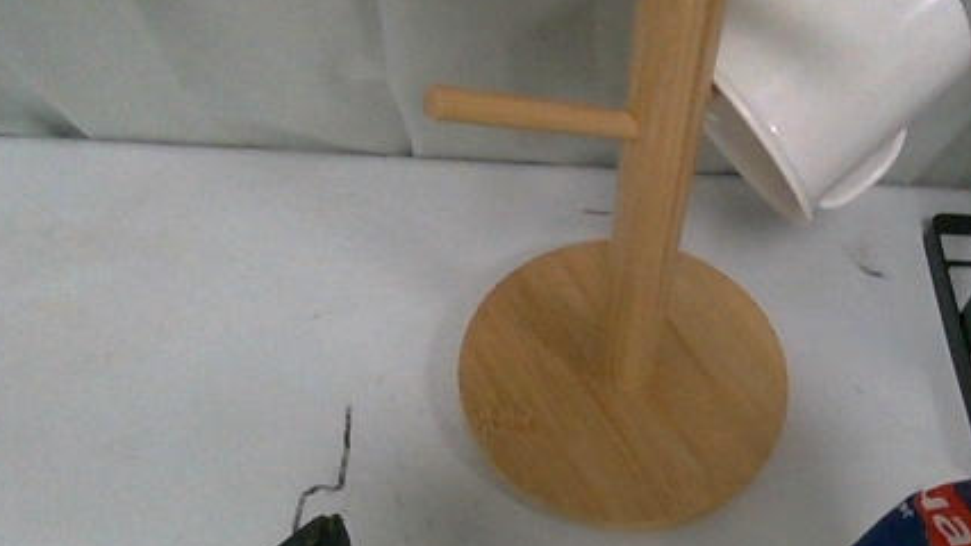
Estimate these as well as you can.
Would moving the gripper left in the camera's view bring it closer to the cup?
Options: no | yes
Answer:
no
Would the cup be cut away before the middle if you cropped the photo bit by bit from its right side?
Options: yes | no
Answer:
yes
